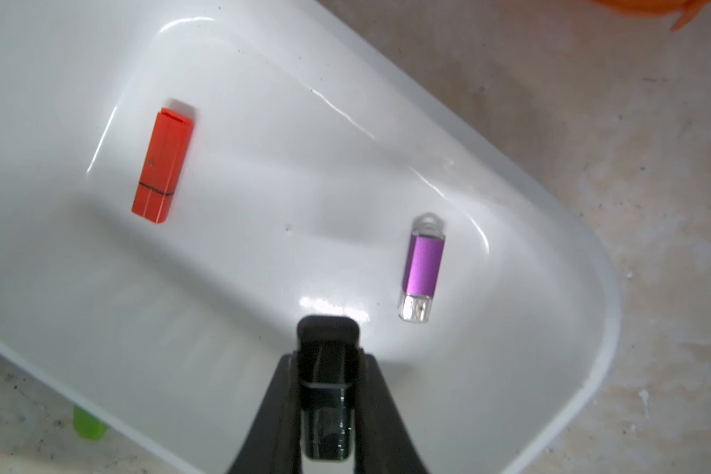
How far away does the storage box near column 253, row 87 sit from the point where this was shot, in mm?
153 mm.
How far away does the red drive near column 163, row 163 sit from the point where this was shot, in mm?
156 mm.
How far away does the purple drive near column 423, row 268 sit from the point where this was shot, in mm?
161 mm.
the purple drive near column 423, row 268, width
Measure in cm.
1.8 cm.
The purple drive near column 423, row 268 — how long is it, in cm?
5.8 cm.
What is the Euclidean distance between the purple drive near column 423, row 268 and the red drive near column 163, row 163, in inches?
5.7 in.
